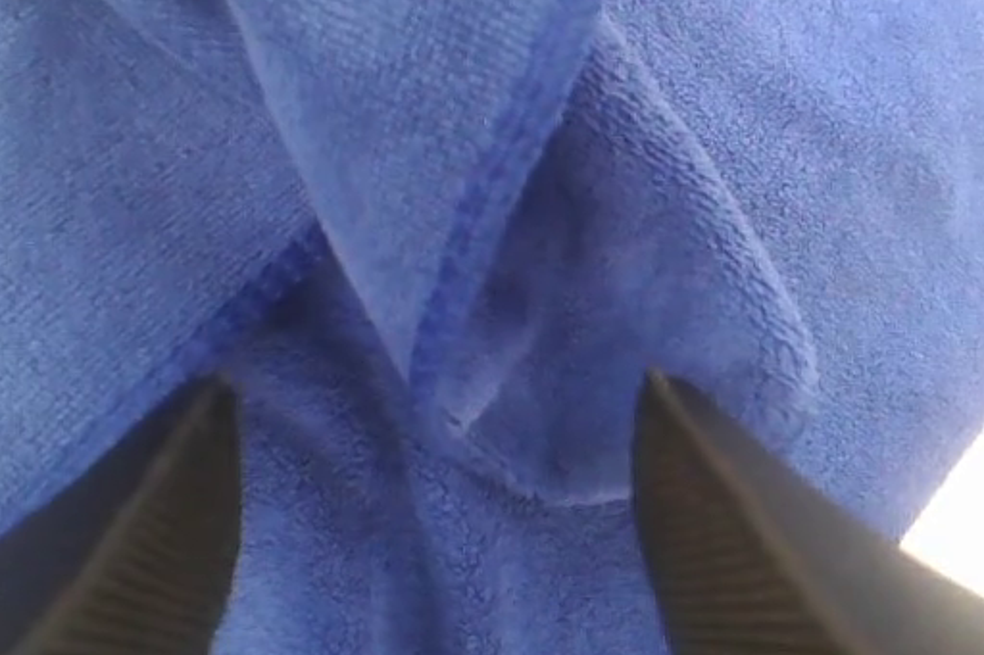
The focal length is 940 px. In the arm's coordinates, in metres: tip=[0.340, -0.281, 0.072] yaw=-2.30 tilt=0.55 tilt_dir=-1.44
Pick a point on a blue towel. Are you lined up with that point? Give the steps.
Blue towel: pixel (258, 145)
Going straight down, the gripper lands at: (350, 399)
Gap right in the picture ≈ -0.016 m
Gap up in the picture ≈ 0.041 m
Picture right, in the arm's axes = (cos(yaw), sin(yaw)) = (cos(-2.30), sin(-2.30)) = (-0.666, -0.746)
Picture up, in the arm's axes = (-sin(yaw), cos(yaw)) = (0.746, -0.666)
Move = gap right · picture right + gap up · picture up = -0.016 · (-0.666, -0.746) + 0.041 · (0.746, -0.666) = (0.041, -0.015) m
New position = tip + move = (0.340, -0.281) + (0.041, -0.015) = (0.381, -0.296) m
Length of the move = √(0.041² + (-0.015)²) = 0.044 m
Lined up (within 0.02 m)? 0.044 ≥ 0.02, so no
